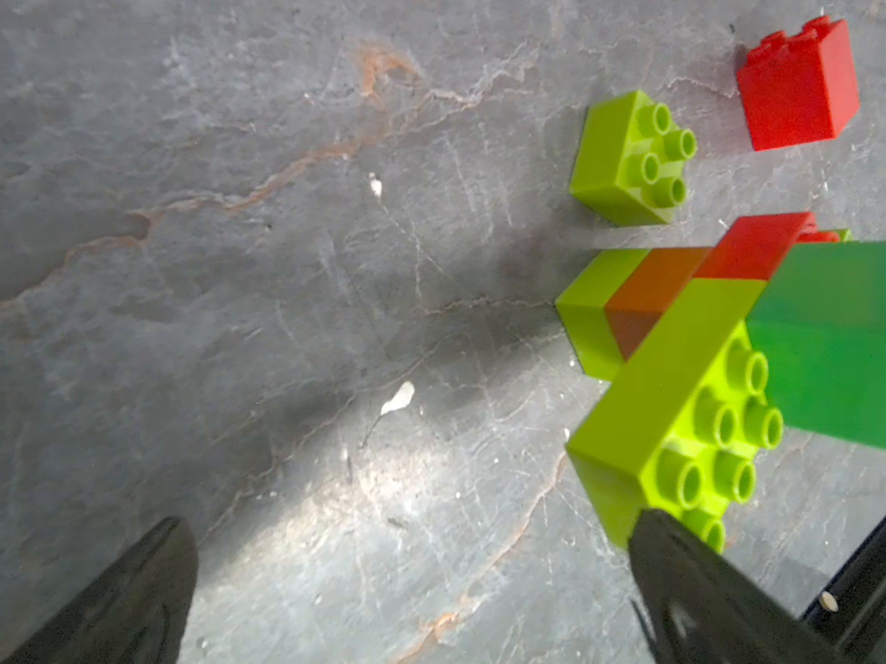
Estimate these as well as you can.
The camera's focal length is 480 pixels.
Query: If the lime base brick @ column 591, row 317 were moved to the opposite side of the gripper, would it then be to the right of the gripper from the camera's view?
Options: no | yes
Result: no
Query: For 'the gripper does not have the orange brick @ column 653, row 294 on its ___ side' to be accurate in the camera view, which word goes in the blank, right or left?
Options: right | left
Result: left
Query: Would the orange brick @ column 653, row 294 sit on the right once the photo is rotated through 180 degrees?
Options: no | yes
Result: no
